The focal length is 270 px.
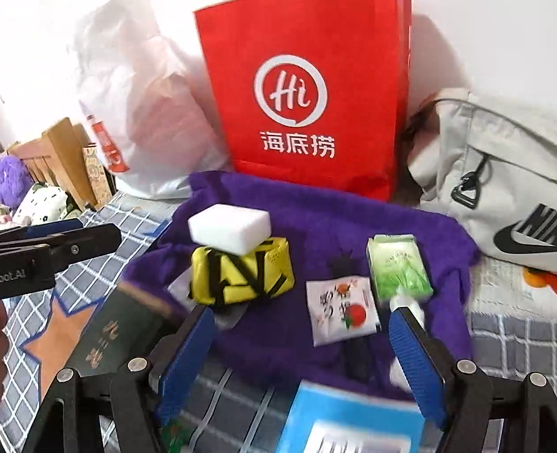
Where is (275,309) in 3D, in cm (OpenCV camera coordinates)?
(-0.3, 8.0, 25.8)

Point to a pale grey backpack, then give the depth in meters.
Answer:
[527, 188], 0.189 meters

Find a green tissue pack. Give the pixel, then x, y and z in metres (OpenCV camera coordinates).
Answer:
(398, 266), at (0.112, 0.037, 0.238)

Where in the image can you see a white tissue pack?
[340, 310]

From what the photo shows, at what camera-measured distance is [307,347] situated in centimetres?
22.5

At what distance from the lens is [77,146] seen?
0.716 meters

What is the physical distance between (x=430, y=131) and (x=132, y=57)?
0.373 meters

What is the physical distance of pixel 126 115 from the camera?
0.945 ft

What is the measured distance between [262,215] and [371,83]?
17.3cm

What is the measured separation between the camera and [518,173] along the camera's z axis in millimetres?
192

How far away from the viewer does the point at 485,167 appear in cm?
21.9

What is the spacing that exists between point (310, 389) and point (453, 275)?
0.170m

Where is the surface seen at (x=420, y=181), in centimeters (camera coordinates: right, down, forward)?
(16.5, -5.5, 28.7)

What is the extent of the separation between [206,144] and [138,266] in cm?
20.0

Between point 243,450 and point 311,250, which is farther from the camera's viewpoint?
point 311,250

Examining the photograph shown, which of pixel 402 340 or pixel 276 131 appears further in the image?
pixel 276 131

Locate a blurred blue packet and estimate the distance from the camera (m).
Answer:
(340, 445), 0.121 m

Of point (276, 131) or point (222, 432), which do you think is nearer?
point (222, 432)

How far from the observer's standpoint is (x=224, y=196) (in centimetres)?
37.3

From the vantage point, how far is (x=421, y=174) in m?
0.282

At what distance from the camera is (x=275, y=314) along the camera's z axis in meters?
0.253
